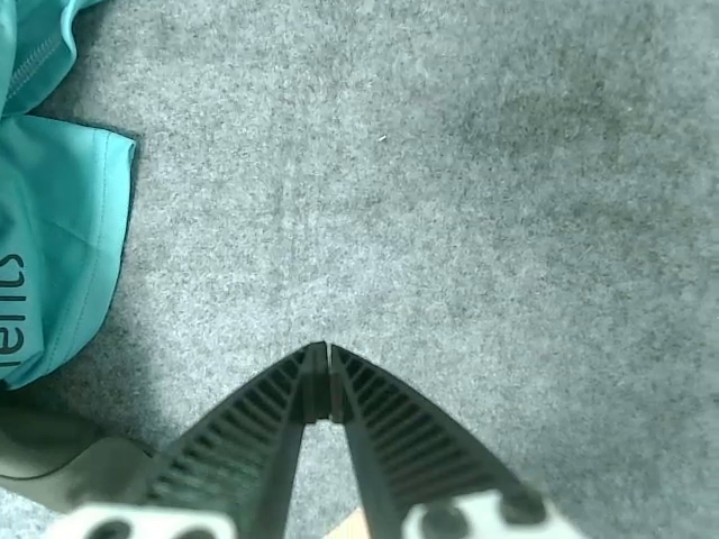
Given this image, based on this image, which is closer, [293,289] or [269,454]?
[269,454]

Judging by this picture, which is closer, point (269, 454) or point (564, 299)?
point (269, 454)

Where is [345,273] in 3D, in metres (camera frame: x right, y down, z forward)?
(-0.002, 0.004, 0.206)

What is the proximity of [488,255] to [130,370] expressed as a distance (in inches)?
6.35

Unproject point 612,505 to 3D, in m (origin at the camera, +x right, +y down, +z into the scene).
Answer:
(0.117, 0.108, 0.229)

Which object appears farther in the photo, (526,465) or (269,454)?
(526,465)

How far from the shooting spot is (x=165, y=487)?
0.083m

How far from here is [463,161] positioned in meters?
0.196

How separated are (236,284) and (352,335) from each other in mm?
54

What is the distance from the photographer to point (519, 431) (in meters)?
0.219

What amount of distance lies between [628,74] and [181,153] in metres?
0.174

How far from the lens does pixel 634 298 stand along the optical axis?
21.2 centimetres

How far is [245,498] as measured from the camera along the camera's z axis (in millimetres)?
81

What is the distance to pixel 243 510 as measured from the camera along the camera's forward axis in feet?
0.256

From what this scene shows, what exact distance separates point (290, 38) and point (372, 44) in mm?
31

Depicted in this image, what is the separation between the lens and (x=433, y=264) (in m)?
0.205

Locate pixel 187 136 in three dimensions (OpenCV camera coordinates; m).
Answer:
(-0.065, -0.050, 0.203)

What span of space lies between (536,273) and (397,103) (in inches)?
3.52

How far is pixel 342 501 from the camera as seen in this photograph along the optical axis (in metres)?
0.228

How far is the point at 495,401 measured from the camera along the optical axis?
216 mm
